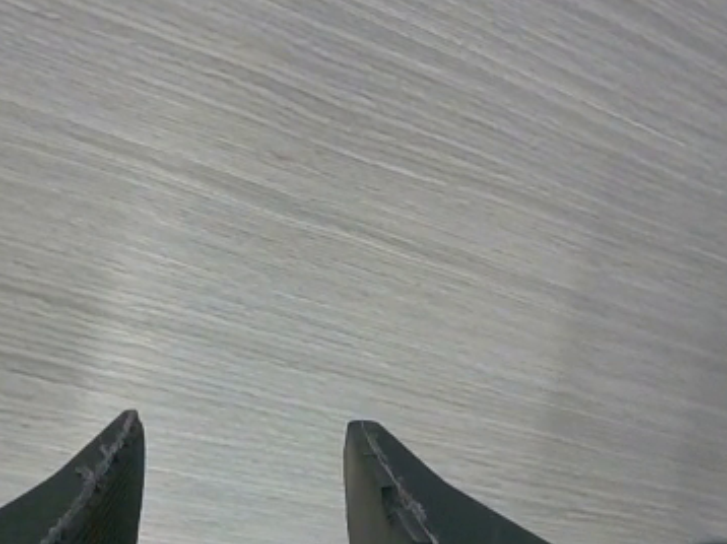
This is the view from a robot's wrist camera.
[request] From where the camera is, is the point at x=19, y=386 the more distant one compared to the point at x=537, y=7? (Y/N)
[reply] N
[request] How far is the point at x=114, y=13 from where the picture was taken?
[reply] The z-distance from the camera to the point at x=114, y=13 is 0.317 metres.
[request] What's the camera's distance to the point at x=169, y=362?
[reply] Seen from the camera, the point at x=169, y=362 lies at a depth of 0.323 metres.
[request] What is the distance between the camera and the point at x=504, y=486?
[reply] Measured from the camera, the point at x=504, y=486 is 0.399 metres away.
[request] What's the depth of the point at x=376, y=63 in this frame?
[reply] The depth of the point at x=376, y=63 is 0.371 metres.
